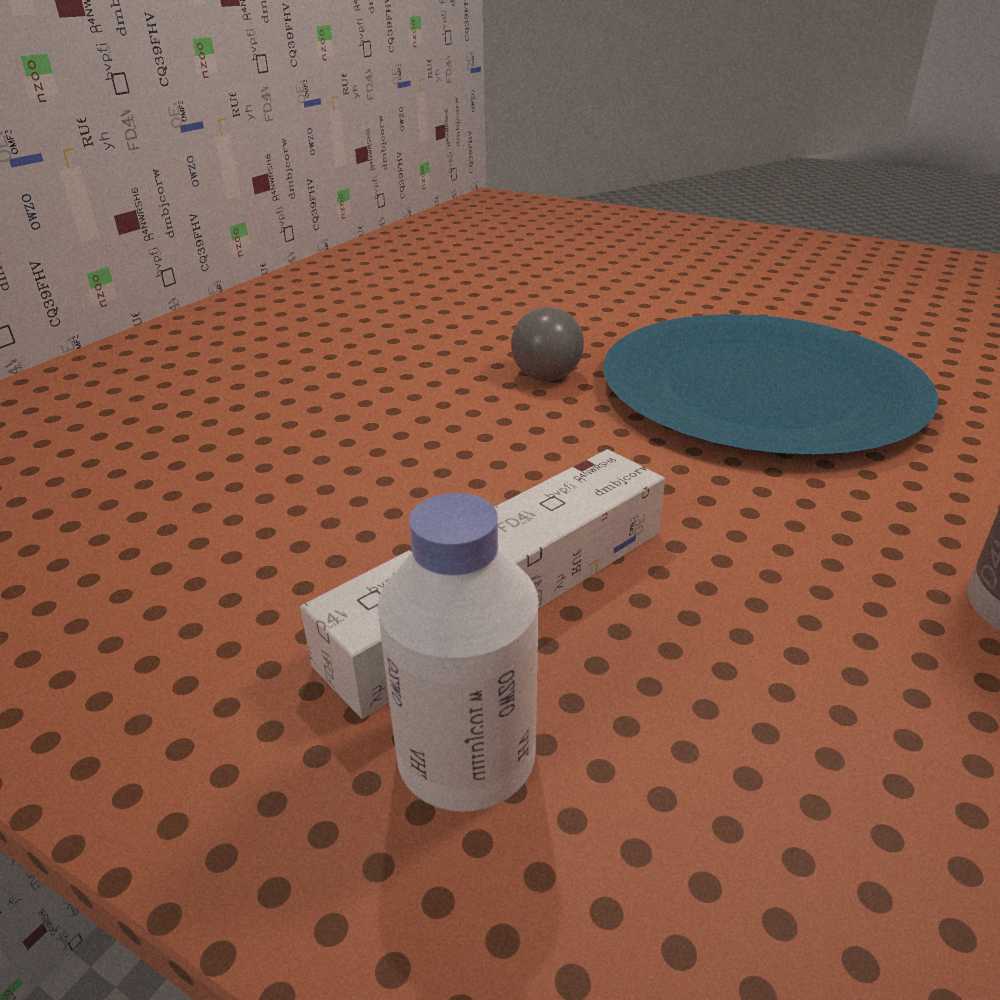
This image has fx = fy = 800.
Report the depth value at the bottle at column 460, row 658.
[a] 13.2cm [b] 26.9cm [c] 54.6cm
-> [b]
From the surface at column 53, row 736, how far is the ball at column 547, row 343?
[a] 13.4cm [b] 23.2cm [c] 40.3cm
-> [c]
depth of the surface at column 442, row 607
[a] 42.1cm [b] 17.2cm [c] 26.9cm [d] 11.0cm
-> [c]
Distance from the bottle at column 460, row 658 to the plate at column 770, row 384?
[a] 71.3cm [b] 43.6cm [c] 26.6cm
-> [b]
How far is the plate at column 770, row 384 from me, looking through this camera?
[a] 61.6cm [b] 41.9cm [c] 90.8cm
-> [a]
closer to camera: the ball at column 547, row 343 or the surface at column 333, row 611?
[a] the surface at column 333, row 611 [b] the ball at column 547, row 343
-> [a]
